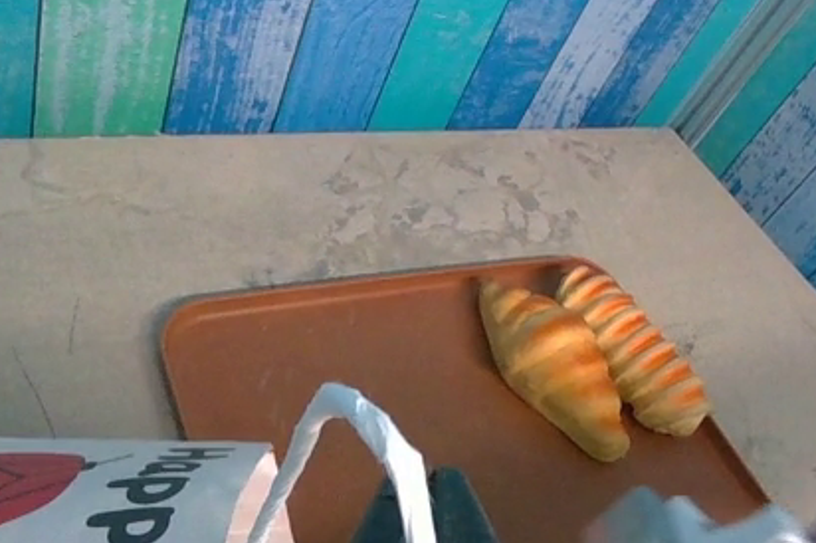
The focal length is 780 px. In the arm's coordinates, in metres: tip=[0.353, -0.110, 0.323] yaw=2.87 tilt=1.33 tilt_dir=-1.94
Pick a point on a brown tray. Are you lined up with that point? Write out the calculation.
Brown tray: pixel (248, 355)
Spot straight below the gripper: below the image
Error right in the image: about 0.001 m
Error up in the image: about 0.257 m
Image right, in the arm's axes = (cos(yaw), sin(yaw)) = (cos(2.87), sin(2.87)) = (-0.963, 0.268)
Image up, in the arm's axes = (-sin(yaw), cos(yaw)) = (-0.268, -0.963)
Move = error right * image right + error up * image up = 0.001 * (-0.963, 0.268) + 0.257 * (-0.268, -0.963) = (-0.070, -0.247) m
Target = tip + move = (0.353, -0.110) + (-0.070, -0.247) = (0.283, -0.357) m
Length of the move = sqrt((-0.070)^2 + (-0.247)^2) = 0.257 m
Lined up (within 0.02 m)? 0.257 >= 0.02, so no
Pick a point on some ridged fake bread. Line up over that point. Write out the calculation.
Ridged fake bread: pixel (547, 359)
Spot straight below the gripper: below the image
Error right in the image: about 0.192 m
Error up in the image: about 0.284 m
Image right, in the arm's axes = (cos(yaw), sin(yaw)) = (cos(2.87), sin(2.87)) = (-0.963, 0.268)
Image up, in the arm's axes = (-sin(yaw), cos(yaw)) = (-0.268, -0.963)
Move = error right * image right + error up * image up = 0.192 * (-0.963, 0.268) + 0.284 * (-0.268, -0.963) = (-0.261, -0.222) m
Target = tip + move = (0.353, -0.110) + (-0.261, -0.222) = (0.092, -0.332) m
Length of the move = sqrt((-0.261)^2 + (-0.222)^2) = 0.343 m
Already lined up (within 0.02 m)? 0.343 >= 0.02, so no
